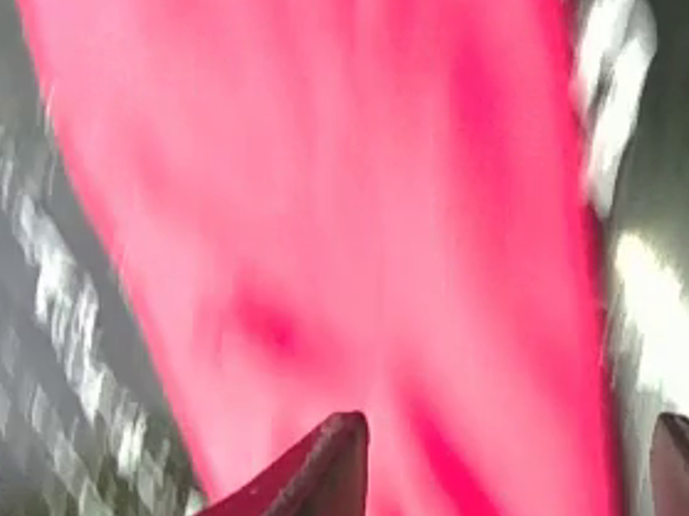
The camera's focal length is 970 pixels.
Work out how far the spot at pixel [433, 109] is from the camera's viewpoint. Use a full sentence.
Measured from the camera, the spot at pixel [433, 109] is 9 inches away.

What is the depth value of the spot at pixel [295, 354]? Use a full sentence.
The spot at pixel [295, 354] appears at a camera distance of 13 inches.

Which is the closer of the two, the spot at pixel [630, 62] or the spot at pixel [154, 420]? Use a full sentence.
When the spot at pixel [630, 62] and the spot at pixel [154, 420] are compared by distance to the camera, the closer is the spot at pixel [630, 62].

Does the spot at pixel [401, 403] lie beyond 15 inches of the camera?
No

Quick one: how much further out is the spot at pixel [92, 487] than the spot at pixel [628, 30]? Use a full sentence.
The depth gap between the spot at pixel [628, 30] and the farther spot at pixel [92, 487] is 15 inches.

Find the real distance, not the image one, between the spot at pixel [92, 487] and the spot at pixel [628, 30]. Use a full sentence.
The real-world distance between the spot at pixel [92, 487] and the spot at pixel [628, 30] is approximately 18 inches.

